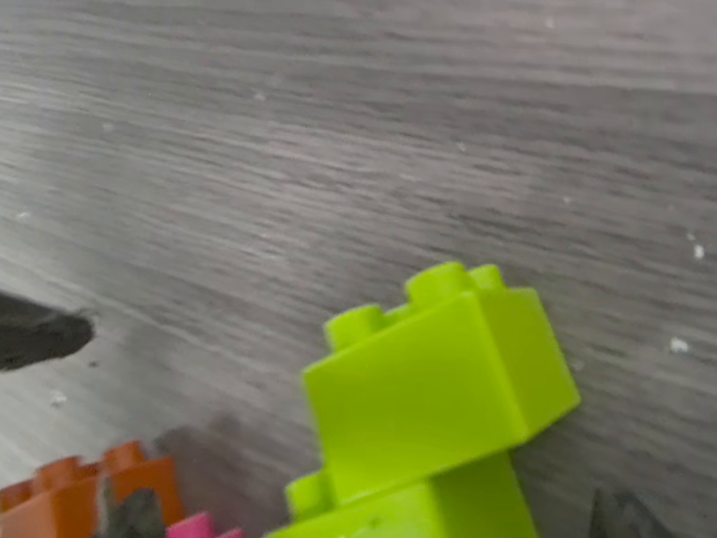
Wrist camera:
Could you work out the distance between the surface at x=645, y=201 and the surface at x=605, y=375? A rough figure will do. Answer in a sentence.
The surface at x=605, y=375 lies at a distance from the surface at x=645, y=201 of about 3 centimetres.
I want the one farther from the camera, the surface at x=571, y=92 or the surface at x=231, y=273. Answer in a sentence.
Between the surface at x=571, y=92 and the surface at x=231, y=273, the one lying at greater depth is the surface at x=231, y=273.
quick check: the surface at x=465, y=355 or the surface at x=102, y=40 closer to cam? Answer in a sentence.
The surface at x=465, y=355 and the surface at x=102, y=40 differ in depth, and the closer of them is the surface at x=465, y=355.
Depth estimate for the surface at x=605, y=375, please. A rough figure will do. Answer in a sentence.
The distance between the lens and the surface at x=605, y=375 is 11 centimetres.
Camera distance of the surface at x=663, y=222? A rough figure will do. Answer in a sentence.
The surface at x=663, y=222 has a depth from the camera of 10 centimetres.
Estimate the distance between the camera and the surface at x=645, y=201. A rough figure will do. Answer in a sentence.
The camera sees the surface at x=645, y=201 at a depth of 10 centimetres.
